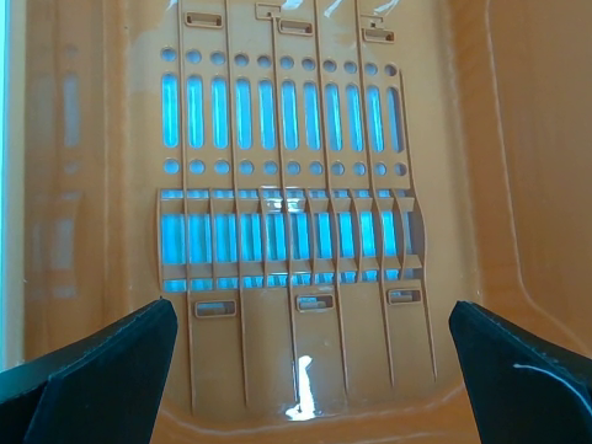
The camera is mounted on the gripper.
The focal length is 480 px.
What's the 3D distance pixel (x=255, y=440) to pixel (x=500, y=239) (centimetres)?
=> 21.0 cm
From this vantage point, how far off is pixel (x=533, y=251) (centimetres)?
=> 29.8 cm
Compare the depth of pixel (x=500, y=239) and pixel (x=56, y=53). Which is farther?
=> pixel (x=500, y=239)
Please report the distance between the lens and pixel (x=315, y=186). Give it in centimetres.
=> 32.9 cm
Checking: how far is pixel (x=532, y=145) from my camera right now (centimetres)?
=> 29.7 cm
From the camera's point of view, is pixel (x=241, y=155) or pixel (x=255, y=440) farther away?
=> pixel (x=241, y=155)
